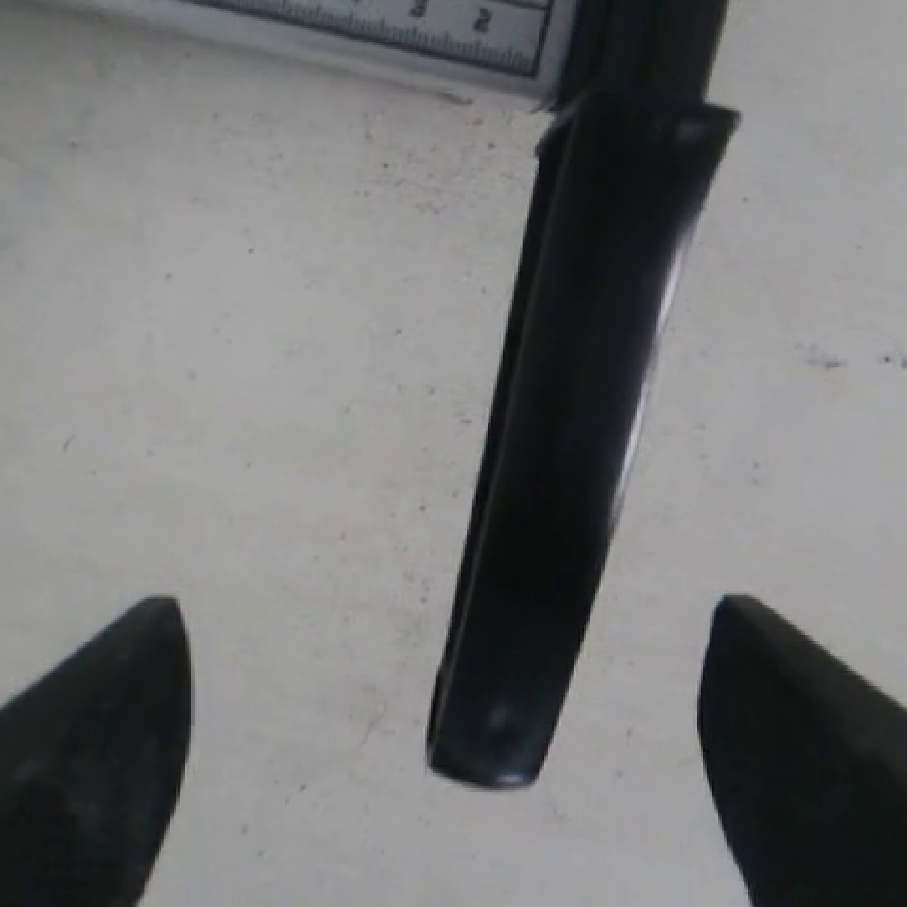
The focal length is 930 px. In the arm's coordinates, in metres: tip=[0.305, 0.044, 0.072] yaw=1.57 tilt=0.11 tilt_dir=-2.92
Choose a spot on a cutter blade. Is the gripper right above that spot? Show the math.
Cutter blade: pixel (581, 378)
Spot straight below the gripper: (451, 622)
Offset right in the picture: about 0.015 m
Offset up in the picture: about 0.036 m
Picture right, in the arm's axes = (cos(yaw), sin(yaw)) = (cos(1.57), sin(1.57)) = (0.001, 1.000)
Picture up, in the arm's axes = (-sin(yaw), cos(yaw)) = (-1.000, 0.001)
Move = offset right * picture right + offset up * picture up = 0.015 * (0.001, 1.000) + 0.036 * (-1.000, 0.001) = (-0.036, 0.015) m
Goal = tip + move = (0.305, 0.044) + (-0.036, 0.015) = (0.269, 0.059) m
Distance to move = sqrt((-0.036)^2 + 0.015^2) = 0.039 m
Lined up (within 0.02 m)? 0.039 >= 0.02, so no
